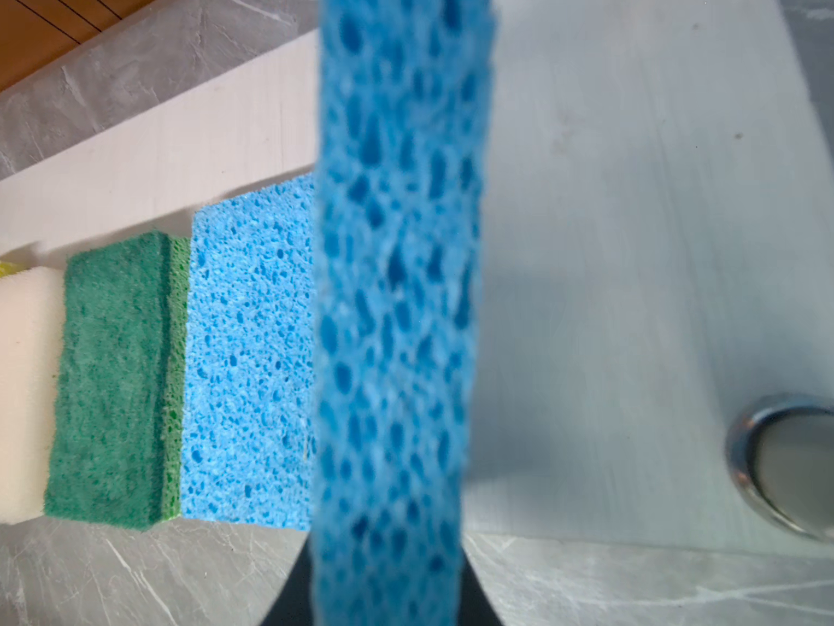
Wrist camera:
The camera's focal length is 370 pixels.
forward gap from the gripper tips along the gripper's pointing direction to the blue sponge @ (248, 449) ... 4 centimetres
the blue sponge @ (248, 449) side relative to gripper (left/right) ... left
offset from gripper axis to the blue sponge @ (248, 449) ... 5 centimetres to the left, 3 centimetres down
